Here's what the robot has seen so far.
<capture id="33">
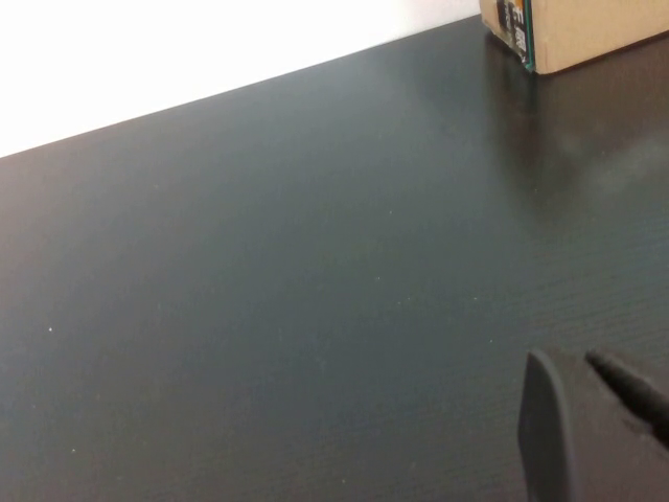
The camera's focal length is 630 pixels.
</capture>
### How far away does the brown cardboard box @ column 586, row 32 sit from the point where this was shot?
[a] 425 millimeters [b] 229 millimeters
[a] 425 millimeters

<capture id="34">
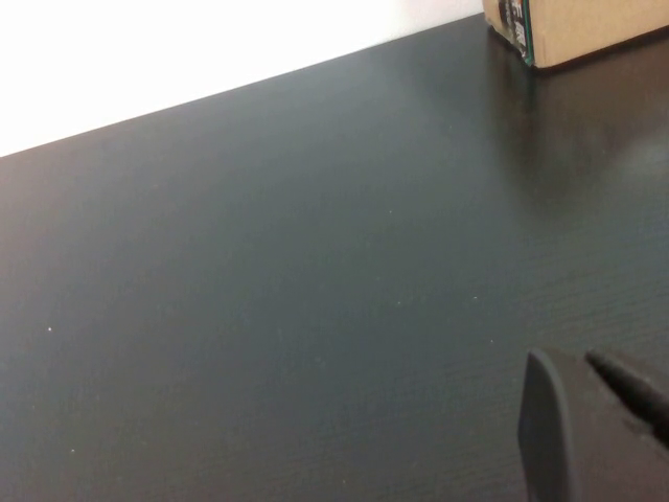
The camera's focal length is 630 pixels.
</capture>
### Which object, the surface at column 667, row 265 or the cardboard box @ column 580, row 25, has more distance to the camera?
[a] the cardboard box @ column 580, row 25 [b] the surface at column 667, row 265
[a] the cardboard box @ column 580, row 25

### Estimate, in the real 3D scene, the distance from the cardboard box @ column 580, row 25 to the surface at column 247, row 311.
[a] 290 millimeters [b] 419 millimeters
[a] 290 millimeters

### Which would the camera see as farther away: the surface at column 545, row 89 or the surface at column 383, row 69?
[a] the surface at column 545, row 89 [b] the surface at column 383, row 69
[b] the surface at column 383, row 69

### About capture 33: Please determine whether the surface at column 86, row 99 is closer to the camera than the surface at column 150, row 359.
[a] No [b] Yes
[a] No

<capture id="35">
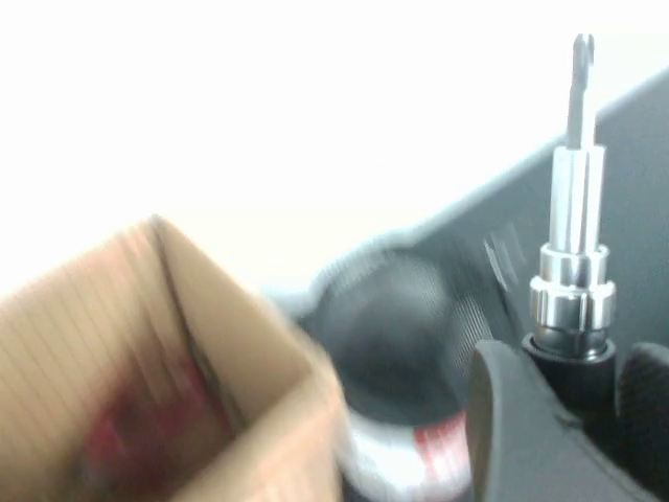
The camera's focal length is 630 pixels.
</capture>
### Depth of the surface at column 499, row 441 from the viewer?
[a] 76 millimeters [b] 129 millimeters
[a] 76 millimeters

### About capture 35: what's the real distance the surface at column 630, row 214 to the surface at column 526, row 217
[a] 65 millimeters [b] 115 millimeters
[a] 65 millimeters

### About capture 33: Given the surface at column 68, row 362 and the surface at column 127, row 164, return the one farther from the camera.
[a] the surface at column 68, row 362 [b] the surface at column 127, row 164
[b] the surface at column 127, row 164

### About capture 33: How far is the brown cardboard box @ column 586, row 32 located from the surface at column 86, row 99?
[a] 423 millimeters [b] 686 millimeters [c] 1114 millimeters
[a] 423 millimeters

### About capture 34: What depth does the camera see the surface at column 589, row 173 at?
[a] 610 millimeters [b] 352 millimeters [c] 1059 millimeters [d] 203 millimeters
[b] 352 millimeters

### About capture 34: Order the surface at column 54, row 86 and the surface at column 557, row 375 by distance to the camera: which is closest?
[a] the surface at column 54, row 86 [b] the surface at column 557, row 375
[b] the surface at column 557, row 375

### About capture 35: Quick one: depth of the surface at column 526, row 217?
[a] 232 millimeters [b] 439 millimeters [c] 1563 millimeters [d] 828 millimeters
[b] 439 millimeters

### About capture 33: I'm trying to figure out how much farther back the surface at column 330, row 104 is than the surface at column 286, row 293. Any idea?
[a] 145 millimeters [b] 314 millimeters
[a] 145 millimeters

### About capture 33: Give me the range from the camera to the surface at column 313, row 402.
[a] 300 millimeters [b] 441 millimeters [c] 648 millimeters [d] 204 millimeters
[a] 300 millimeters

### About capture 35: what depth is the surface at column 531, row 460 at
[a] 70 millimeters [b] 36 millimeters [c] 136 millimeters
[a] 70 millimeters

